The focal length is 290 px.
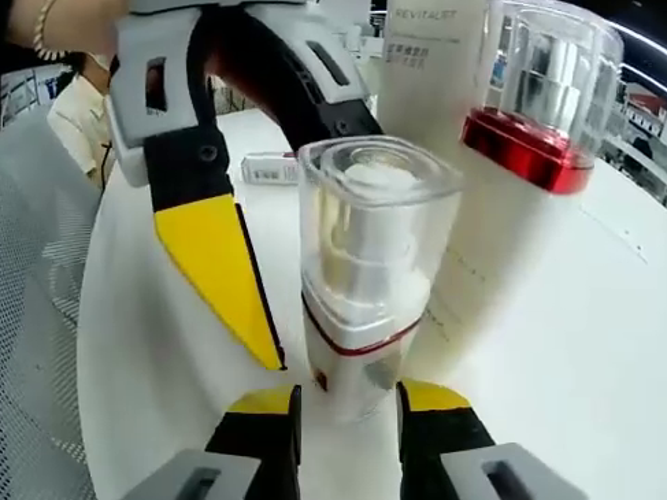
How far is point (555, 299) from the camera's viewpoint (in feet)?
0.59

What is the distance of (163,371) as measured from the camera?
13.7 cm

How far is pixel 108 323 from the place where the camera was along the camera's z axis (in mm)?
157

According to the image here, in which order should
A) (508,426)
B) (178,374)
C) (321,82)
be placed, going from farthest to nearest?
(178,374)
(508,426)
(321,82)

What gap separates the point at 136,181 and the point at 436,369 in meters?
0.14

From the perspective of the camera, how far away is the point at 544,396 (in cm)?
12.2

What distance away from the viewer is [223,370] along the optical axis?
0.14 metres

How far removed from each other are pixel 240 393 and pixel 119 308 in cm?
12.0

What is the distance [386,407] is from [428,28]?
0.556ft

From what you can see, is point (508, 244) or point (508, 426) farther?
point (508, 426)

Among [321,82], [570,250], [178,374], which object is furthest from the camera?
[570,250]

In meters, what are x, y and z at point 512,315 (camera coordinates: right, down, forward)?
(0.124, 0.045, 0.169)

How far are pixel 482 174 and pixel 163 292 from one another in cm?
20.5

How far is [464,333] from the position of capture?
96 millimetres

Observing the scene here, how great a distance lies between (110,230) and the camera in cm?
24.2

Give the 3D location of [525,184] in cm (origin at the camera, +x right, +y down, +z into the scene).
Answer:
(4.7, -1.7, 5.9)

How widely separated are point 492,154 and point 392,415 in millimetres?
124

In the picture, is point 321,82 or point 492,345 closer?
point 321,82

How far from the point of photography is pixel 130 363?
5.41 inches

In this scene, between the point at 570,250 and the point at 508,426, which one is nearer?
the point at 508,426

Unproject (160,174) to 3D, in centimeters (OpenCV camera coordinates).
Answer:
(-4.6, -2.0, 6.6)

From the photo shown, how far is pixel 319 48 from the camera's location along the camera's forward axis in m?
0.09
